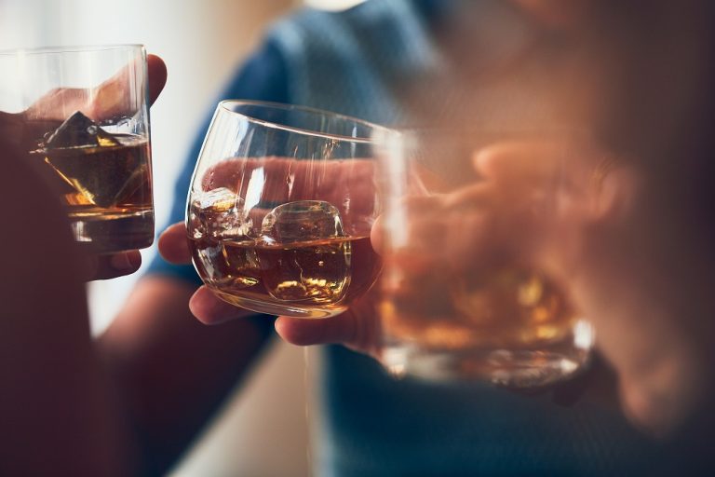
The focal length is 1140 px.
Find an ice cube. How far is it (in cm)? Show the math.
Pixel: (304, 253)
Edges: (292, 202), (317, 304)
Apparent span = √((317 − 292)² + (304 − 202)²) = 105 px
Real span ≈ 4.1 cm
Depth = focal length × real span ÷ apparent span = 1140 × 4.1 ÷ 105 = 44.5 cm
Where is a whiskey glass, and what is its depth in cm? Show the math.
Pixel: (480, 255)
Edges: (473, 130), (484, 380)
Apparent span = √((484 − 473)² + (380 − 130)²) = 250 px
Real span ≈ 9.3 cm
Depth = focal length × real span ÷ apparent span = 1140 × 9.3 ÷ 250 = 42.4 cm
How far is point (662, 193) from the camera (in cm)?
48.1
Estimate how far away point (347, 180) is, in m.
0.458
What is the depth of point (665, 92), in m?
0.540
